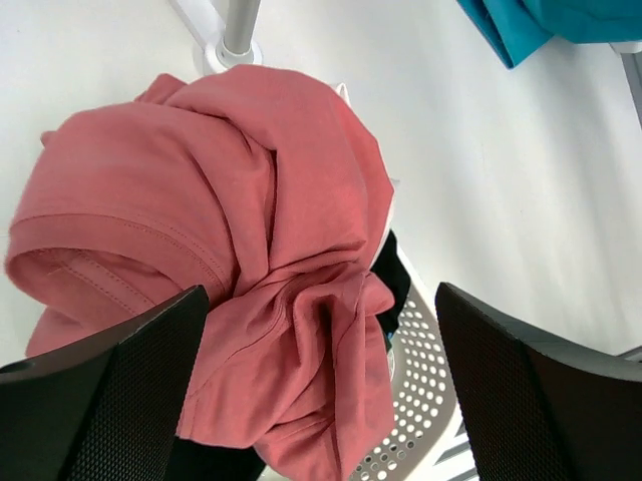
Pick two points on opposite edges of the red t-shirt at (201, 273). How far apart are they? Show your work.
Physical size ≈ 19.0 cm
Edge pixels: (7, 273), (371, 273)
Size in the image = 371 - 7 = 364 px
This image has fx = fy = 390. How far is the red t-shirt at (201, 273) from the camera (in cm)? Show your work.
Distance from the camera = focal length × physical size / size in the image = 390 × 19.0 / 364 = 20.4 cm
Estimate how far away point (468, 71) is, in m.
0.488
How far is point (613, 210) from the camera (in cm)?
53.1
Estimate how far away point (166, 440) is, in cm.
11.0
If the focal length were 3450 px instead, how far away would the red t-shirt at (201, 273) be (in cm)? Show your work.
Distance from the camera = focal length × physical size / size in the image = 3450 × 19.0 / 364 = 180.1 cm
